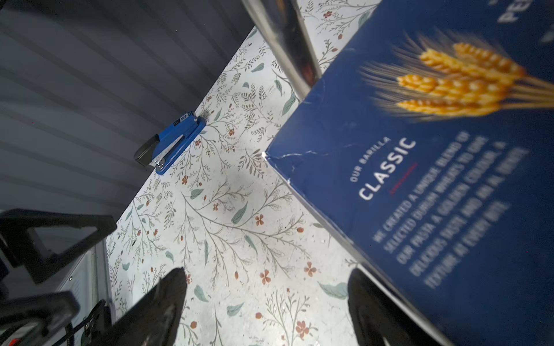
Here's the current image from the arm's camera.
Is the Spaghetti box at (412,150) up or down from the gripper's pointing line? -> The gripper should go up.
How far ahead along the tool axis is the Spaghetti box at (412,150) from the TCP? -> Looks like 0.7 centimeters.
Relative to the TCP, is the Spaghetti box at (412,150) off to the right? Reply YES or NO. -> YES
